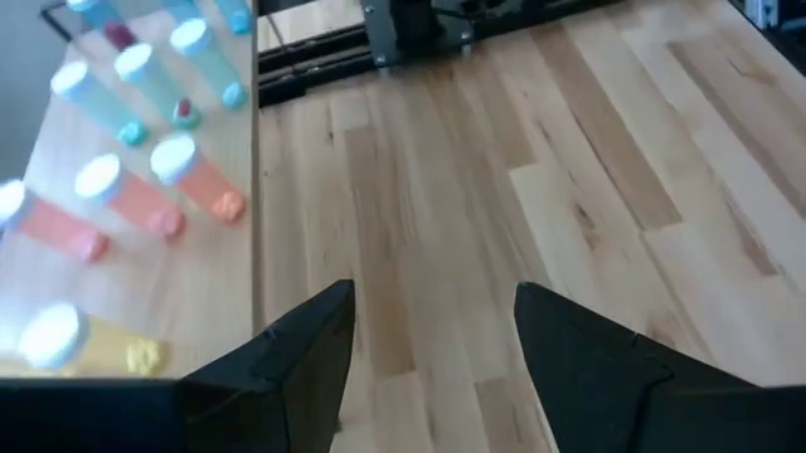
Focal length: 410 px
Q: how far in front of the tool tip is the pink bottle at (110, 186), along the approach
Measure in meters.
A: About 0.118 m.
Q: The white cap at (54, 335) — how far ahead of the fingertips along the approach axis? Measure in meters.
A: About 0.057 m.
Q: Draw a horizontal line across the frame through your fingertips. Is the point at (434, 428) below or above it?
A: Below.
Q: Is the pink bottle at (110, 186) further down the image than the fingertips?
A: No.
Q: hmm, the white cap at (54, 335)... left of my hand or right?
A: Left.
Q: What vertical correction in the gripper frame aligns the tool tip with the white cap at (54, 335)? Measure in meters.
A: 0.051 m down.
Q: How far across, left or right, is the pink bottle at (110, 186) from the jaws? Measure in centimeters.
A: 17.1 cm to the left.
